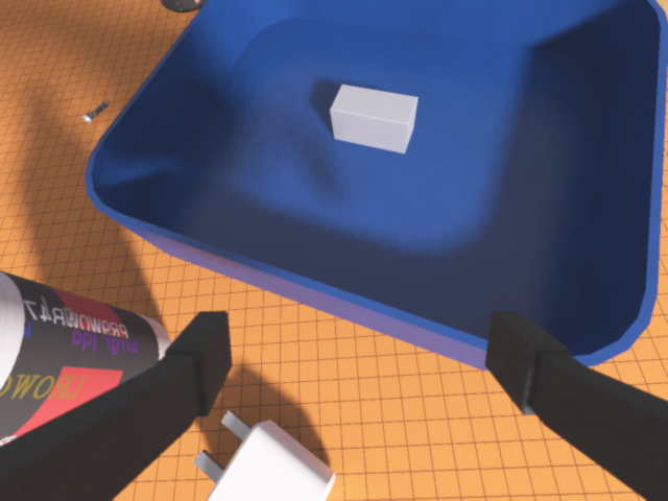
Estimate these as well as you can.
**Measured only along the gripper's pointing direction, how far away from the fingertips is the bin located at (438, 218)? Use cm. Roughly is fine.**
12

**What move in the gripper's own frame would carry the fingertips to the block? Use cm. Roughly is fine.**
2 to the right, then 8 up, then 14 forward

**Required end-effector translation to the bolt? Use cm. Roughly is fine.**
22 to the left, then 10 up, then 22 forward

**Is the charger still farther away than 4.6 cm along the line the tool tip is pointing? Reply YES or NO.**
NO

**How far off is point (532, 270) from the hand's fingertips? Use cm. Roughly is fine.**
14

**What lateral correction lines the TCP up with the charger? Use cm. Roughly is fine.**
4 to the left

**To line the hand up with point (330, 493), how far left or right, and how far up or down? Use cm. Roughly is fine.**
1 to the left, then 11 down

